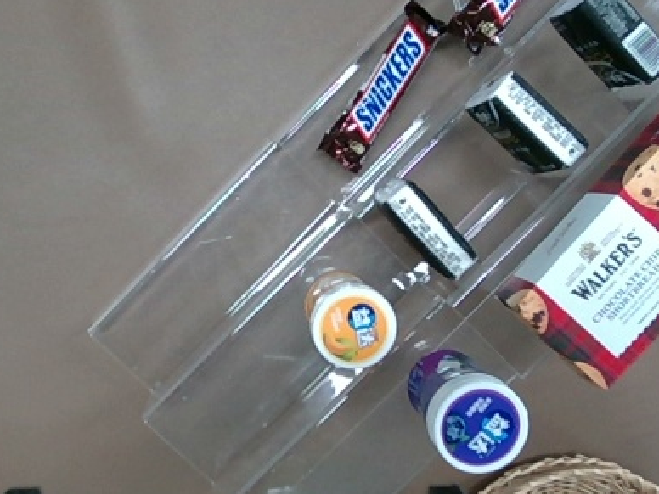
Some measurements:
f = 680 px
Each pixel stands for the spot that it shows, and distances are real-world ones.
The estimated distance from the spot at (242, 131) to the spot at (371, 221) is 13.4 centimetres.
The spot at (235, 73) and the spot at (568, 89) are 28.1 centimetres apart.
From the look of it, the spot at (309, 381) is 58.8 centimetres from the camera.
Along the camera's viewing axis, the spot at (471, 296) is 55.4 centimetres out.
The estimated depth of the spot at (568, 89) from the camera is 58.8 centimetres.
